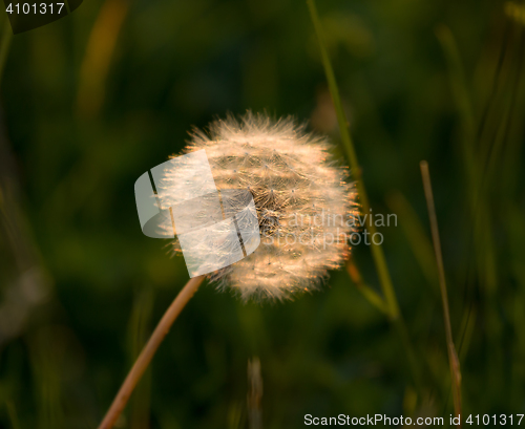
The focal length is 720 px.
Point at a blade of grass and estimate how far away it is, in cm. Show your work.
Position in the image: (443, 293)
Endpoints: (424, 161), (460, 425)
Size in the image = √((460 - 424)² + (425 - 161)²) = 266 px
True size ≈ 6.1 cm
Distance from the camera = focal length × true size / size in the image = 720 × 6.1 / 266 = 16.5 cm
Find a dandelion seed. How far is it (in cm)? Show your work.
Position in the image: (279, 202)
Endpoints: (250, 112), (309, 291)
Size in the image = √((309 - 250)² + (291 - 112)²) = 188 px
True size ≈ 4.3 cm
Distance from the camera = focal length × true size / size in the image = 720 × 4.3 / 188 = 16.5 cm
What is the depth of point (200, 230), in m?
0.164
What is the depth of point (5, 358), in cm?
22.7
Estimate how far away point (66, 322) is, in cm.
24.8
